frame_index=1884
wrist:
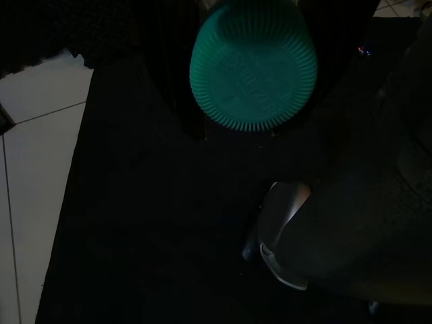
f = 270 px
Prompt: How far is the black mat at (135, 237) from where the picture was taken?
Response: 22.5 inches.

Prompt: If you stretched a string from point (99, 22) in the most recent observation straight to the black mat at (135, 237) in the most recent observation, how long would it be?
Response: 21.6 inches.

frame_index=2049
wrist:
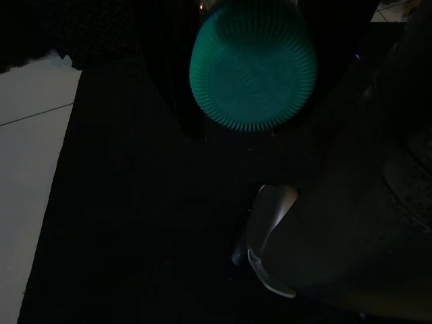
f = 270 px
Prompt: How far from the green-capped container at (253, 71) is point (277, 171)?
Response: 21.8 inches.

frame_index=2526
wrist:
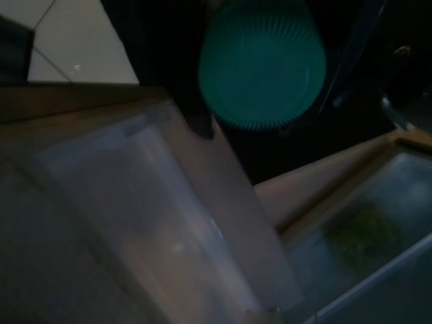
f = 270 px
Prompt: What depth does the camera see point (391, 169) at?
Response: 25.9 inches.

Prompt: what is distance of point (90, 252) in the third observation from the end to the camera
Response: 22.3 inches.

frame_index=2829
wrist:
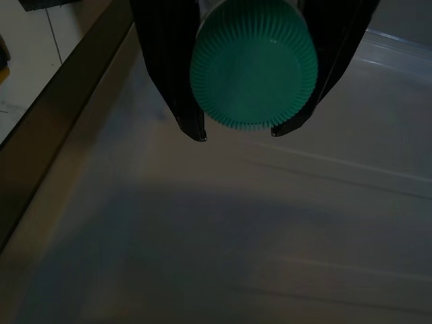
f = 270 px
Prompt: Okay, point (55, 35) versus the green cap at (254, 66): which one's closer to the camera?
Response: The green cap at (254, 66).

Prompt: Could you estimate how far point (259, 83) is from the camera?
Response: 2.5 inches.

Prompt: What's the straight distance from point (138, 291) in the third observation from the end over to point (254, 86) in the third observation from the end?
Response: 21.3 inches.

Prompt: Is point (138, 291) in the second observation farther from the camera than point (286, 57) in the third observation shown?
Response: Yes.

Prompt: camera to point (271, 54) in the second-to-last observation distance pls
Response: 2.8 inches.

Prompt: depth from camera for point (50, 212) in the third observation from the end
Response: 23.0 inches.

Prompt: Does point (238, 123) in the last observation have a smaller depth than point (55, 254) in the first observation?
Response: Yes.

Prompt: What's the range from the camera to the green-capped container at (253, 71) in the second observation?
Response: 2.7 inches.

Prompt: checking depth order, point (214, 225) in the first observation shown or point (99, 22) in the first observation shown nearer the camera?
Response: Point (214, 225) in the first observation shown.

